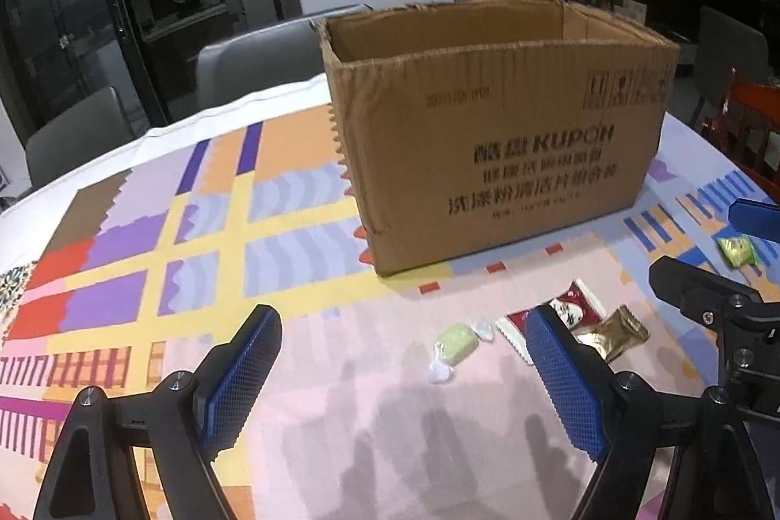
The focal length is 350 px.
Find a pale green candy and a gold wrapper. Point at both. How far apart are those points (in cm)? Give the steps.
Pale green candy: pixel (457, 343), depth ≈ 19.4 cm
Gold wrapper: pixel (619, 332), depth ≈ 18.2 cm
Offset in the image plane ≈ 10.4 cm
Depth offset = 19.4 - 18.2 = 1.2 cm
Straight-line distance = √(offset in the image plane² + depth offset²) = √(10.4² + 1.2²) = 10.5 cm
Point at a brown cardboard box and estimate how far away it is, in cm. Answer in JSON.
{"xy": [492, 122], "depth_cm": 17.8}
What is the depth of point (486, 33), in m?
0.28
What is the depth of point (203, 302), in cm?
24.3
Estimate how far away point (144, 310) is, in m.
0.24
